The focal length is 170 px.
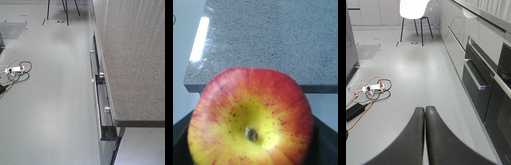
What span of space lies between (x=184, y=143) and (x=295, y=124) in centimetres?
5.3

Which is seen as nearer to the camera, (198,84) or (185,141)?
(185,141)

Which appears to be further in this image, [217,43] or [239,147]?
[217,43]

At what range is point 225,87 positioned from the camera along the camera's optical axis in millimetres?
85

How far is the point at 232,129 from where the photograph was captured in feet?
0.264

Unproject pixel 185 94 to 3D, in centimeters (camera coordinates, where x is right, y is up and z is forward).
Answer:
(-56.2, -9.8, 135.4)

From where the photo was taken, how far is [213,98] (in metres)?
0.084

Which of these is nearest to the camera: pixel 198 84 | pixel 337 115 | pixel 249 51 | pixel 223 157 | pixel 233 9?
pixel 223 157

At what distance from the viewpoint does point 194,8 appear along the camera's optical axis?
78.78 inches

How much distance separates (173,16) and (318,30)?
6.194 feet

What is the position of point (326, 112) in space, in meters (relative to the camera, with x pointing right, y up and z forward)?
(0.481, -0.203, 1.183)

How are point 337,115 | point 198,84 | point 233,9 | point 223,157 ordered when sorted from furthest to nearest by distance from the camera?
point 337,115 → point 233,9 → point 198,84 → point 223,157

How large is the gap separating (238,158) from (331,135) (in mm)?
45

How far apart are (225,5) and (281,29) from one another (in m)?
0.215

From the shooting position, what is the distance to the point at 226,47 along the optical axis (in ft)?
1.507

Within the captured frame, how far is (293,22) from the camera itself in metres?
0.516

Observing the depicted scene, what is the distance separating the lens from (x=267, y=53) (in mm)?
447

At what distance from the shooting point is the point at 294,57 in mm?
439

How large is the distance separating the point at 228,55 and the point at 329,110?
0.963 meters

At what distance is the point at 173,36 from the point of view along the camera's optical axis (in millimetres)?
1718

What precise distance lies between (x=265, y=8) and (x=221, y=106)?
0.542 m

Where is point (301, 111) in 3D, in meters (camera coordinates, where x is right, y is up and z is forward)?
(0.022, -0.014, 0.084)

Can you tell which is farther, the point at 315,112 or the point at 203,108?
the point at 315,112
